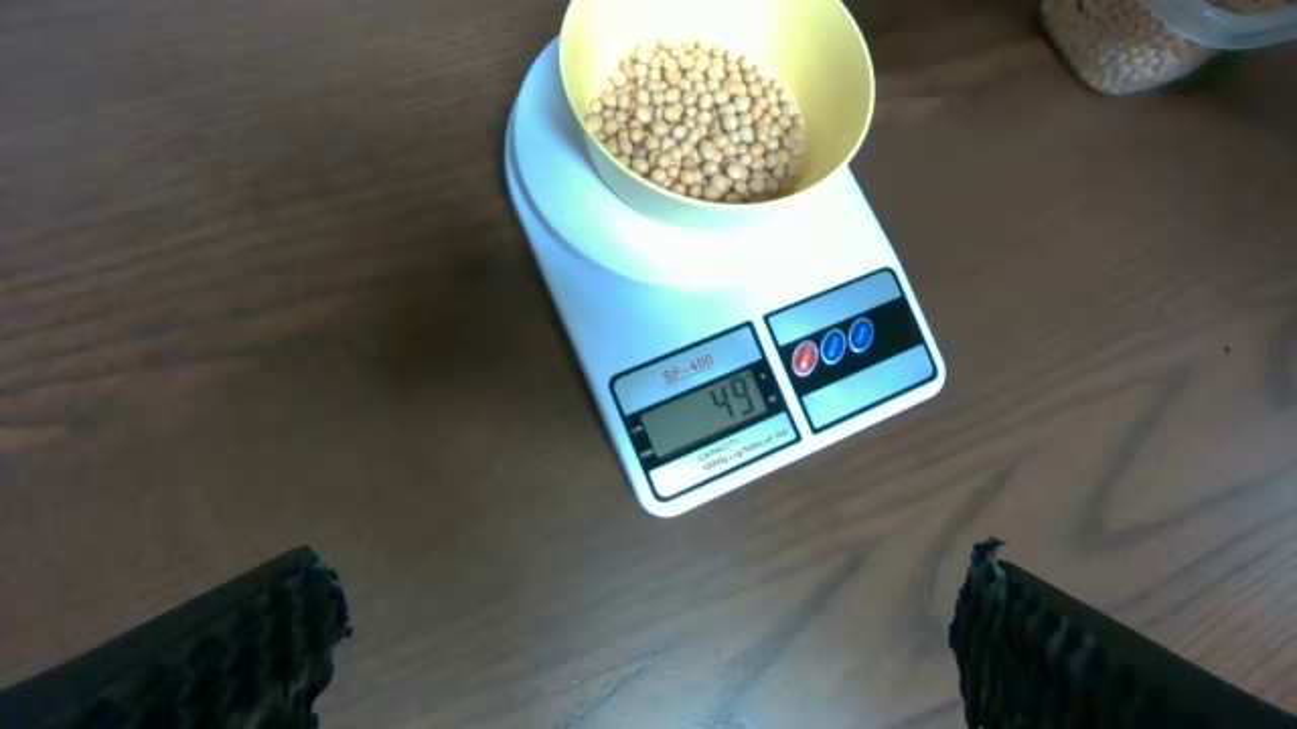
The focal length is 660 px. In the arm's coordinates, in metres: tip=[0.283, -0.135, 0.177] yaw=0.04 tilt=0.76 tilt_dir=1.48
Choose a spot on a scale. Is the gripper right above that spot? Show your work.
Scale: at (750, 333)
Where the gripper would land: (593, 577)
Offset right in the picture ≈ 0.061 m
Offset up in the picture ≈ 0.101 m
Picture right, in the arm's axes = (cos(yaw), sin(yaw)) = (cos(0.04), sin(0.04)) = (0.999, 0.040)
Picture up, in the arm's axes = (-sin(yaw), cos(yaw)) = (-0.040, 0.999)
Move = offset right × picture right + offset up × picture up = 0.061 × (0.999, 0.040) + 0.101 × (-0.040, 0.999) = (0.057, 0.103) m
New position = tip + move = (0.283, -0.135) + (0.057, 0.103) = (0.340, -0.032) m
Length of the move = √(0.057² + 0.103²) = 0.118 m
Lined up (within 0.02 m)? 0.118 ≥ 0.02, so no
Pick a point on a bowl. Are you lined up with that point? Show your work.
Bowl: at (799, 37)
Where the gripper would land: (593, 577)
Offset right in the picture ≈ 0.074 m
Offset up in the picture ≈ 0.216 m
Picture right, in the arm's axes = (cos(yaw), sin(yaw)) = (cos(0.04), sin(0.04)) = (0.999, 0.040)
Picture up, in the arm's axes = (-sin(yaw), cos(yaw)) = (-0.040, 0.999)
Move = offset right × picture right + offset up × picture up = 0.074 × (0.999, 0.040) + 0.216 × (-0.040, 0.999) = (0.065, 0.219) m
New position = tip + move = (0.283, -0.135) + (0.065, 0.219) = (0.348, 0.084) m
Length of the move = √(0.065² + 0.219²) = 0.228 m
Lined up (within 0.02 m)? 0.228 ≥ 0.02, so no
